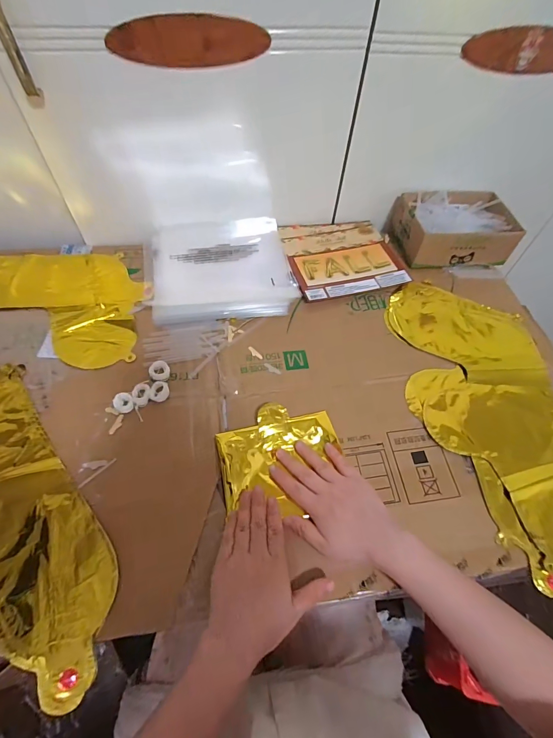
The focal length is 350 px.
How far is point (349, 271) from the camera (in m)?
0.60
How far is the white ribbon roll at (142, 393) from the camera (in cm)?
46.0
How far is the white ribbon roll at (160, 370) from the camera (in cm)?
47.7
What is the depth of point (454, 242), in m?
0.61
